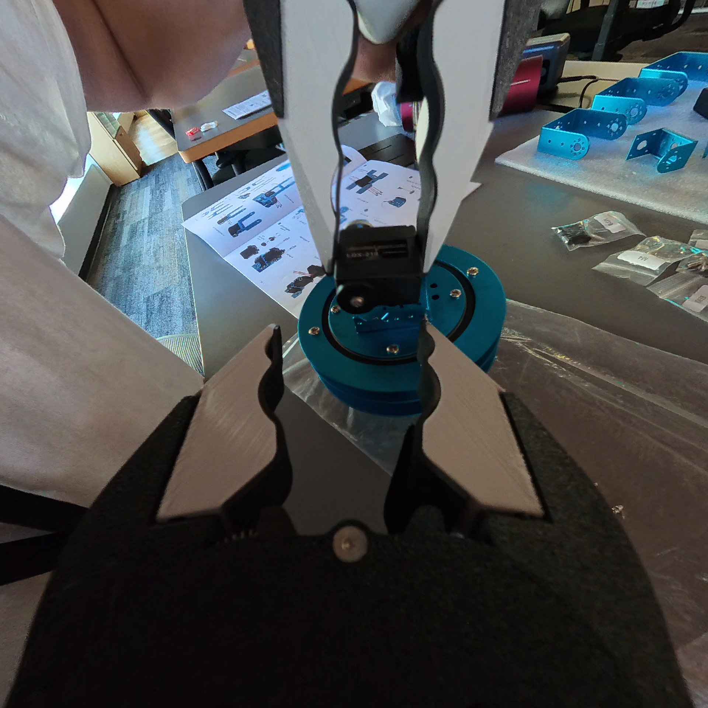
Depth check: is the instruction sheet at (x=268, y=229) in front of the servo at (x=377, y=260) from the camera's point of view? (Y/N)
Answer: N
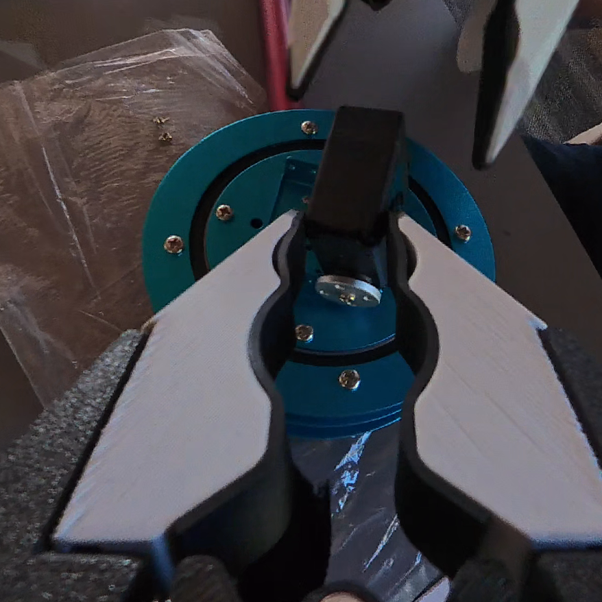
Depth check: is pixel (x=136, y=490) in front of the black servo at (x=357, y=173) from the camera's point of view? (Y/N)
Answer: Y
